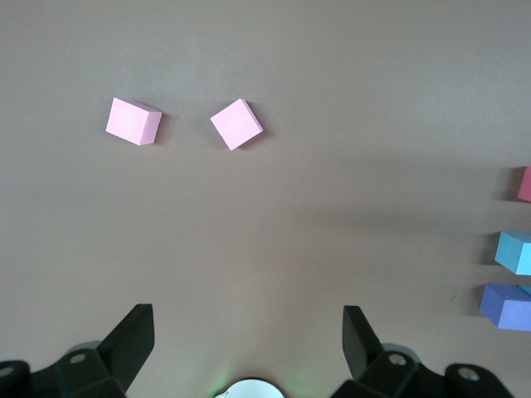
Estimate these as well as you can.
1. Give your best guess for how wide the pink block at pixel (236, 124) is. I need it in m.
0.062 m.
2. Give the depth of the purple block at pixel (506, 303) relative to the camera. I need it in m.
0.577 m.
